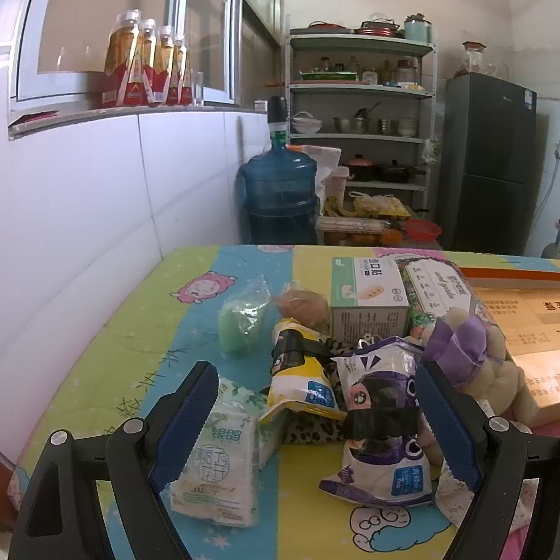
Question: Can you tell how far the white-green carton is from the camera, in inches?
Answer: Around 9.5 inches.

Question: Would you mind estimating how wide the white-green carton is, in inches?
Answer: Around 2.5 inches.

